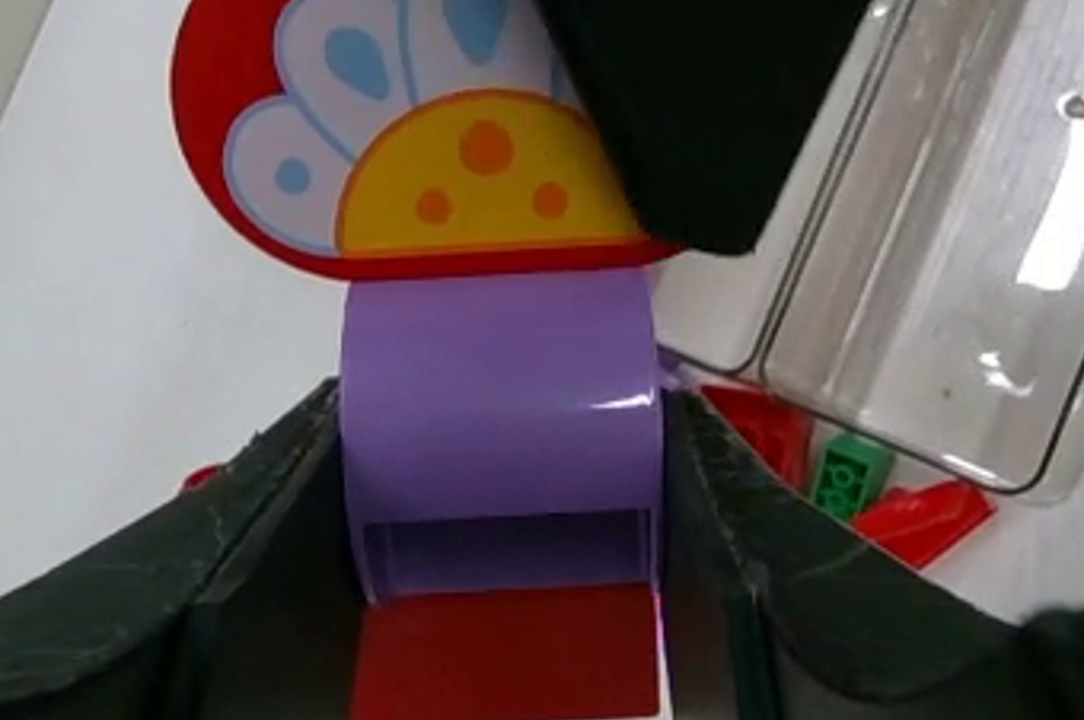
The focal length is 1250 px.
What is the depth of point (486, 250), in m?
0.133
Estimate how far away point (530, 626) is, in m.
0.140
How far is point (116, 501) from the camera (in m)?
0.530
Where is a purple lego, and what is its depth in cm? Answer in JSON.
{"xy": [502, 399], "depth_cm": 12.4}
